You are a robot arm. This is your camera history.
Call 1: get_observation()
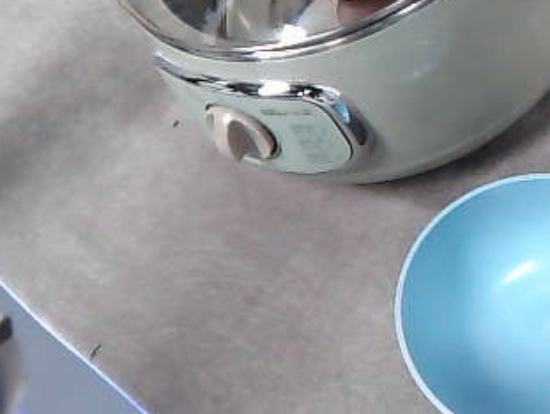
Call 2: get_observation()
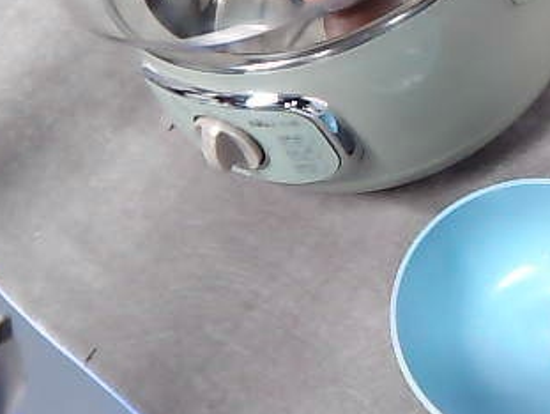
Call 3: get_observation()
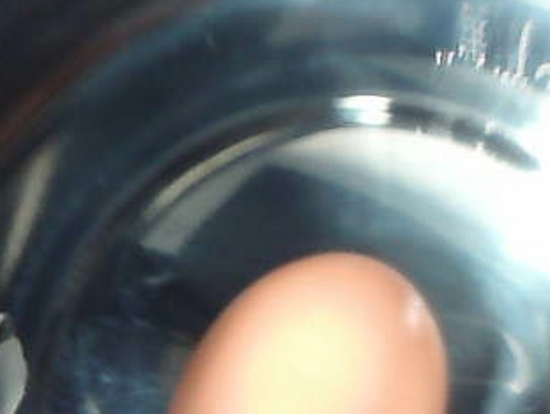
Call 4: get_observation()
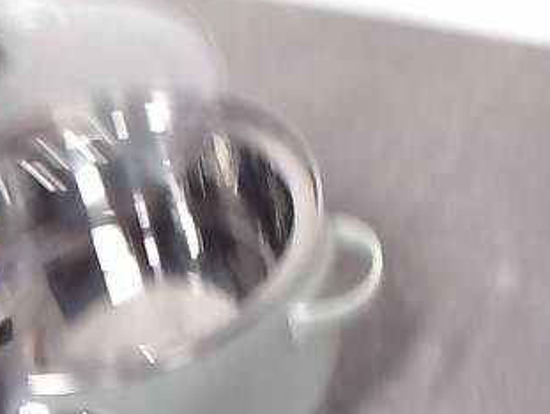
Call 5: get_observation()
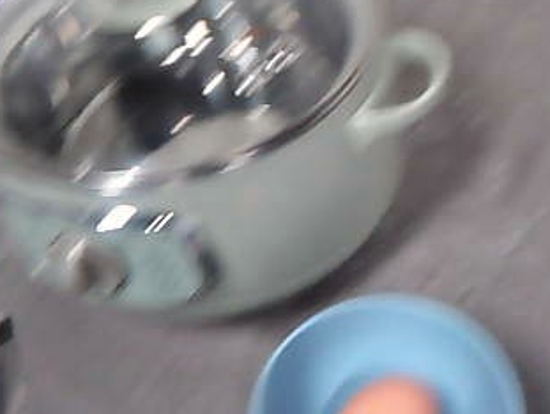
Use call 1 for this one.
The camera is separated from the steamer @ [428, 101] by 36.5 cm.
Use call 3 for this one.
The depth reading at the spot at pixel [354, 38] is 17.2 cm.
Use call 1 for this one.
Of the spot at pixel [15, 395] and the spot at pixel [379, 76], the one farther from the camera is the spot at pixel [379, 76].
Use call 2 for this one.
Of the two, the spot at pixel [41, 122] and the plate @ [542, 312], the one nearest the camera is the plate @ [542, 312].
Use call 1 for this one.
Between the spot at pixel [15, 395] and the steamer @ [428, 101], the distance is 27.4 cm.
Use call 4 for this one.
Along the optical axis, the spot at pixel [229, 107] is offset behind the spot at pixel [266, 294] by 11.9 cm.
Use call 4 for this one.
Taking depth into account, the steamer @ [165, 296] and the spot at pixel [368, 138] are 24.8 cm apart.
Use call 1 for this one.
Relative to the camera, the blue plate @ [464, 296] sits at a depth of 37.9 cm.
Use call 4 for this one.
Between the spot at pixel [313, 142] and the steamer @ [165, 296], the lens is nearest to the steamer @ [165, 296].
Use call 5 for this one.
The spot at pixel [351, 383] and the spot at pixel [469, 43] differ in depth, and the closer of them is the spot at pixel [351, 383].
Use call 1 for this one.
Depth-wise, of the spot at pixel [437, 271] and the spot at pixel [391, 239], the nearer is the spot at pixel [437, 271].
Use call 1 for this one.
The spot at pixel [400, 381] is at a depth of 39.5 cm.
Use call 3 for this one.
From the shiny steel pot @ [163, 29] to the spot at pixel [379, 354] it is 8.2 cm.
